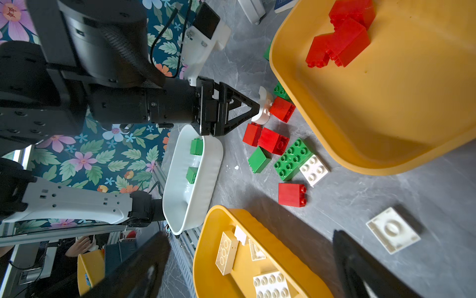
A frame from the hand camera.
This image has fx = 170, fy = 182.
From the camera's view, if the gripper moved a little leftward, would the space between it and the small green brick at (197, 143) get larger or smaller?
smaller

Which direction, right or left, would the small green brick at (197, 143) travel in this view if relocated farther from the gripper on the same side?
left

